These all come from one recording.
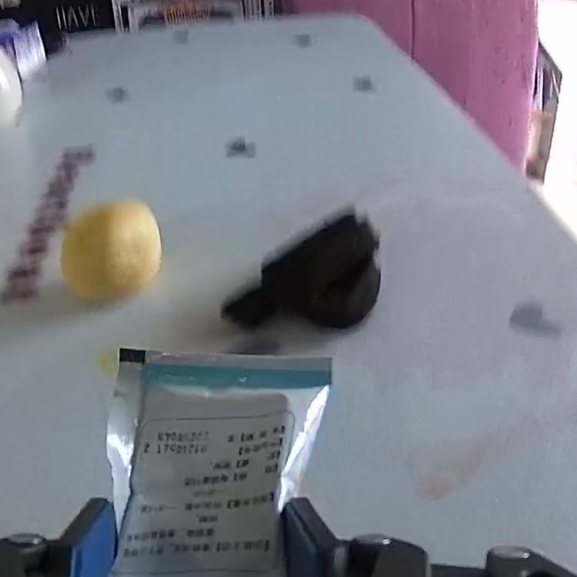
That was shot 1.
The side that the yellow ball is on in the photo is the left.
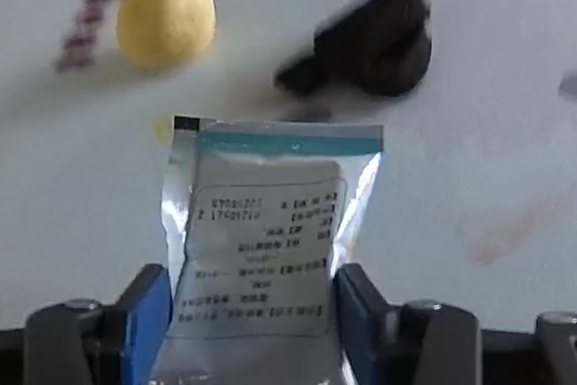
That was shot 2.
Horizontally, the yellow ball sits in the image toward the left.
